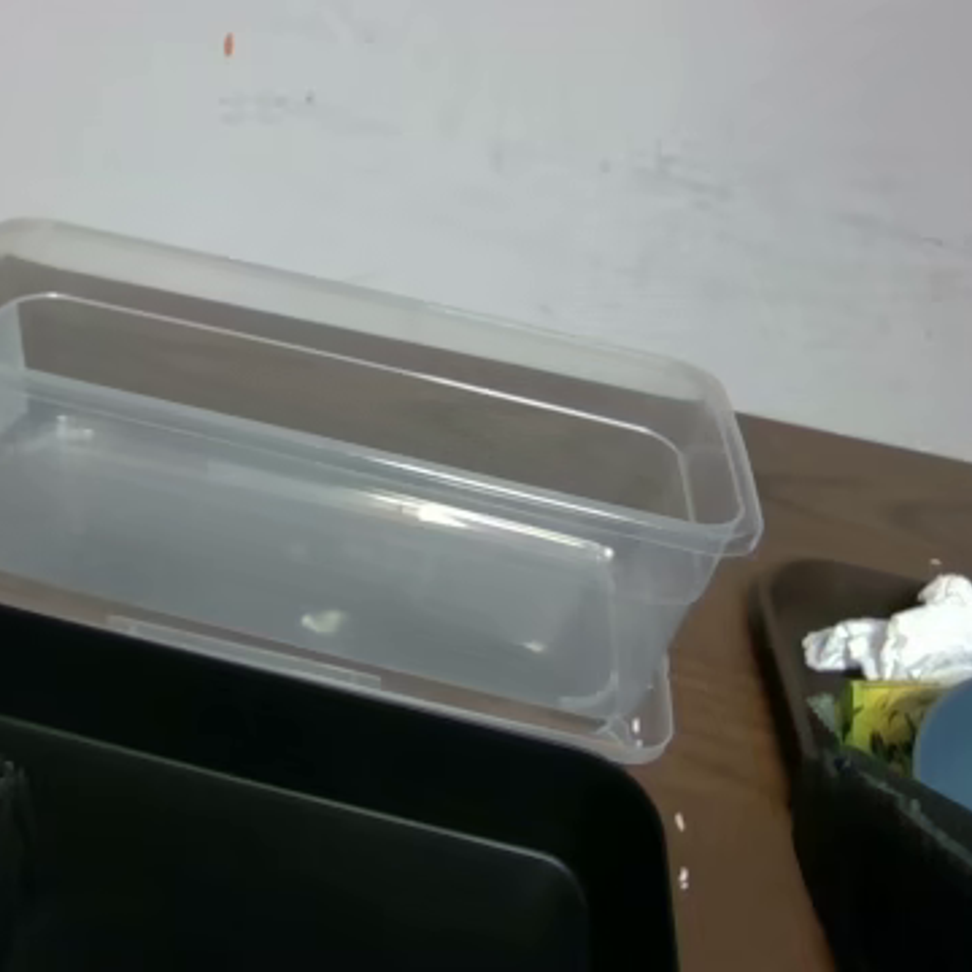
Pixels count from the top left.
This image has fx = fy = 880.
- alignment offset from the gripper's centerline to the black tray near (290,824) (centimeters): left by 3.7, down by 14.5
